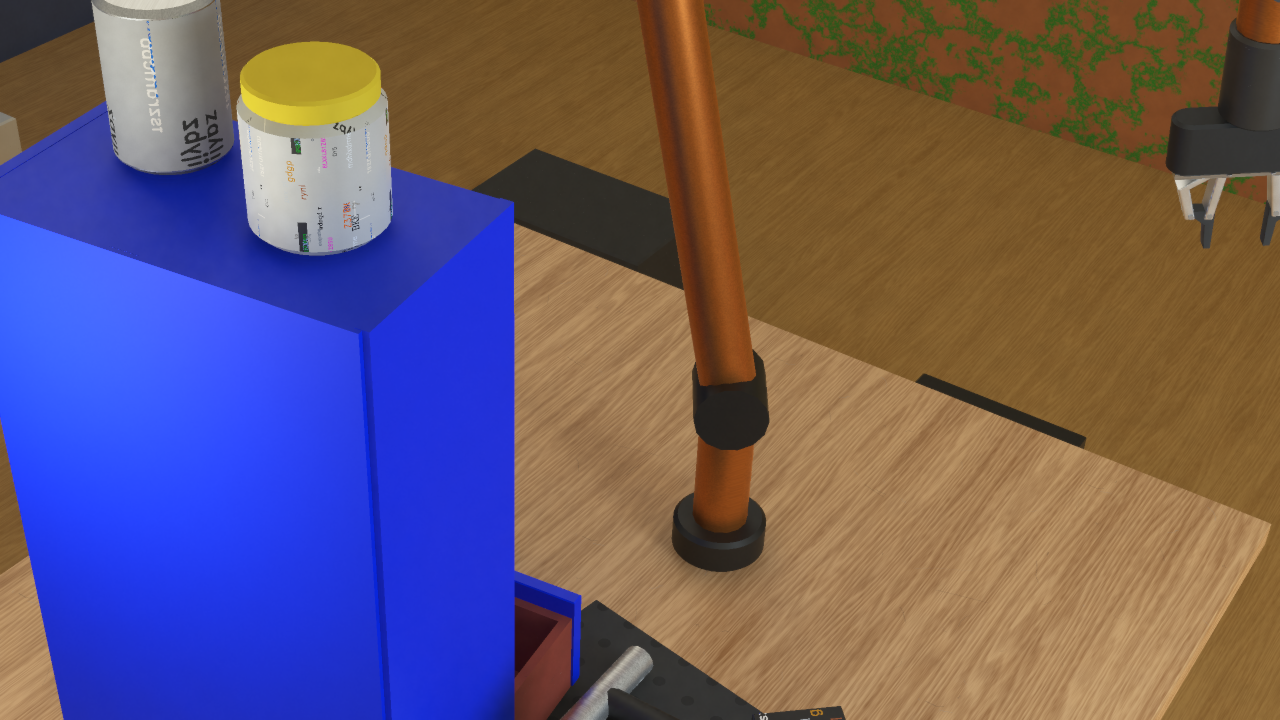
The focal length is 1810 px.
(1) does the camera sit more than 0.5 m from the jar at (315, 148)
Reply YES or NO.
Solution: YES.
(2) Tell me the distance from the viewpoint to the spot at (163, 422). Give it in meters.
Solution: 1.10 m.
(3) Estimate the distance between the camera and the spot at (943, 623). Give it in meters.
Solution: 1.61 m.
